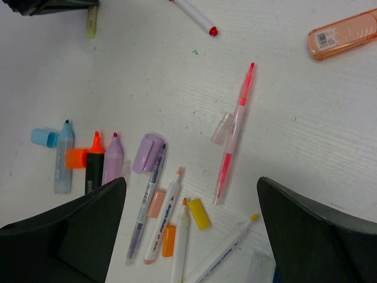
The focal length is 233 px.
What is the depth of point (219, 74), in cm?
24.6
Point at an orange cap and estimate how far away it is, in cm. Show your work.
Location: (168, 241)
Endpoints: (166, 257), (170, 224)
Apparent size = √((170 − 166)² + (257 − 224)²) = 33 px
Physical size ≈ 3.3 cm
Depth = focal length × physical size ÷ apparent size = 233 × 3.3 ÷ 33 = 23.3 cm
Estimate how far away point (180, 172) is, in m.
0.249
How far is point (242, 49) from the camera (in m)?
0.238
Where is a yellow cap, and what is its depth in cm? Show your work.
Location: (200, 213)
Endpoints: (192, 199), (206, 228)
Apparent size = √((206 − 192)² + (228 − 199)²) = 32 px
Physical size ≈ 3.1 cm
Depth = focal length × physical size ÷ apparent size = 233 × 3.1 ÷ 32 = 22.6 cm
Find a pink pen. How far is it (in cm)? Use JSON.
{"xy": [235, 133], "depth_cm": 22.9}
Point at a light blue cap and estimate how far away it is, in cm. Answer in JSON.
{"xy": [44, 138], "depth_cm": 32.7}
